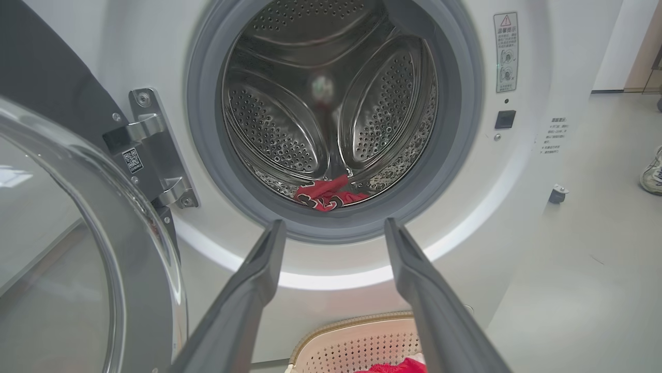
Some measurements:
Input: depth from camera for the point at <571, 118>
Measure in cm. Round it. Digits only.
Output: 26
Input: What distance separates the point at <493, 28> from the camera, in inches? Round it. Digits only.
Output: 9
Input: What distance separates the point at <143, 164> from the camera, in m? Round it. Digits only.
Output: 0.21
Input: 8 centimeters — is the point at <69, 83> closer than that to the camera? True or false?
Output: False.
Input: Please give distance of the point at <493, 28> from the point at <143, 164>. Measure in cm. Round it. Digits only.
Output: 34
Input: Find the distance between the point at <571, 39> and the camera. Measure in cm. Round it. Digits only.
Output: 23
